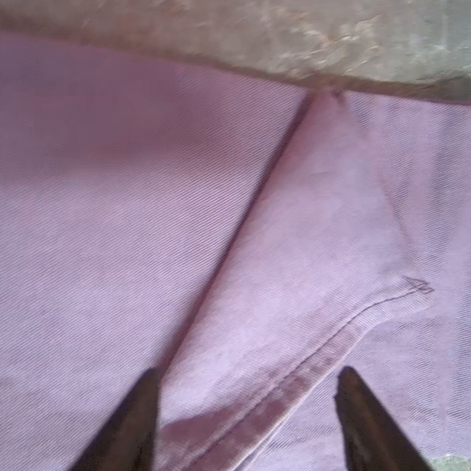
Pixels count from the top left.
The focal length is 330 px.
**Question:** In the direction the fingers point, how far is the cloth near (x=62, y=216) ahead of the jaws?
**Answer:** The forward offset of the cloth near (x=62, y=216) from the gripper's fingertips along the gripper's pointing direction is 8.4 centimeters.

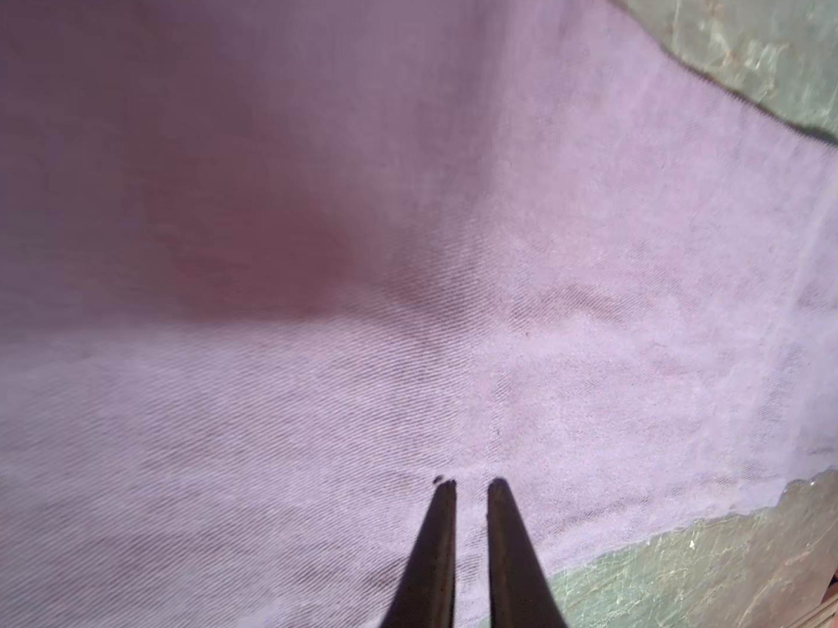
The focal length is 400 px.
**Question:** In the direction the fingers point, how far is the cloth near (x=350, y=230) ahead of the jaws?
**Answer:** The forward offset of the cloth near (x=350, y=230) from the gripper's fingertips along the gripper's pointing direction is 5.2 centimeters.

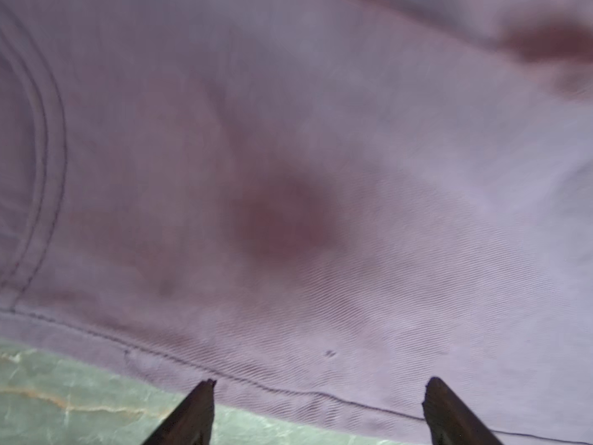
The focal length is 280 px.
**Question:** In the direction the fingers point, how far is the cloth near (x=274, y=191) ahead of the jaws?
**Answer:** The forward offset of the cloth near (x=274, y=191) from the gripper's fingertips along the gripper's pointing direction is 7.0 centimeters.

